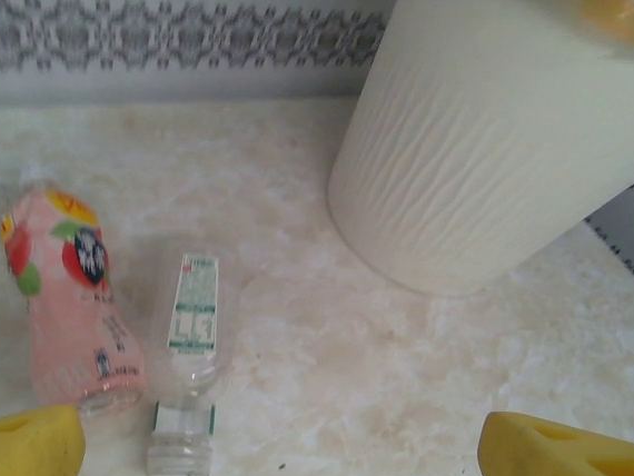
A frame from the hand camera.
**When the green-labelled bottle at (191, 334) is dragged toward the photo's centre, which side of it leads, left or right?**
right

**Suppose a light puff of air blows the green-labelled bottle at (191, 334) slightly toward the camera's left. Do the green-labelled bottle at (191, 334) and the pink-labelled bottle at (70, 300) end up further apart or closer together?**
closer together

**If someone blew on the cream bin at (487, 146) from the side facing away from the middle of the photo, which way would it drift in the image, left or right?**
left

